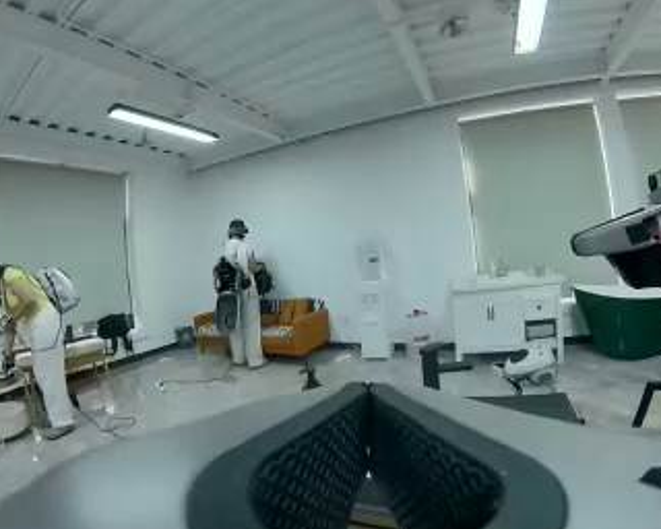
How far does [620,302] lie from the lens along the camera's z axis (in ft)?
6.510

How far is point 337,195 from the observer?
379.8 cm

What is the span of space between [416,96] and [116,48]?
287.5 cm

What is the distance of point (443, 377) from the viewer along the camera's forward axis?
2.706 meters

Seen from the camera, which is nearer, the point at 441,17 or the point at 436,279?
the point at 441,17

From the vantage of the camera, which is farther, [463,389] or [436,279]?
[436,279]

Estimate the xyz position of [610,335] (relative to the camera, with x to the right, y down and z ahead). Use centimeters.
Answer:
(246.8, 72.0, 213.7)

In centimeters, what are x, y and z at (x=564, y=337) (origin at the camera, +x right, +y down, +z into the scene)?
(241.7, 83.8, 271.4)

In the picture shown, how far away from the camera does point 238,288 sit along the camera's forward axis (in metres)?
3.474

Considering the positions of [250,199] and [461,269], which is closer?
[461,269]

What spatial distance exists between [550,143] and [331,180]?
2.639 meters

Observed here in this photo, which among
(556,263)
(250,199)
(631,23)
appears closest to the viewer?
(631,23)

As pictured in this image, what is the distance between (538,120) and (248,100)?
3.227 metres

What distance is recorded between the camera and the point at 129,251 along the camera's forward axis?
161.12 inches

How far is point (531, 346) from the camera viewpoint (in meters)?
2.477

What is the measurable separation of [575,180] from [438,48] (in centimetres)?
204.6

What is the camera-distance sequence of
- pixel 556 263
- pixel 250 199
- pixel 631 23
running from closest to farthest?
pixel 631 23, pixel 556 263, pixel 250 199

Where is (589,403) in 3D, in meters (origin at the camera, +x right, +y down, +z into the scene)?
(1.769, 1.047, 1.680)

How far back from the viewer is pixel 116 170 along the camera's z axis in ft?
12.685

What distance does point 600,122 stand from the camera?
7.965 ft

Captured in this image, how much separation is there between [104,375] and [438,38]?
5.106 meters

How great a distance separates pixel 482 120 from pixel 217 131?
10.930 feet

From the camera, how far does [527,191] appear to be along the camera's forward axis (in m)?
2.897
